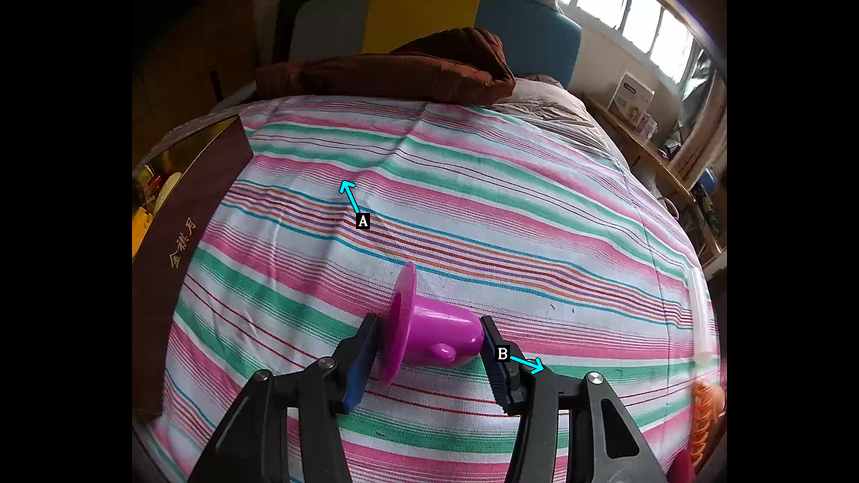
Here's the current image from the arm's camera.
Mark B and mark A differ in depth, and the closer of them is mark B.
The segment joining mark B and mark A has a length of 179 mm.
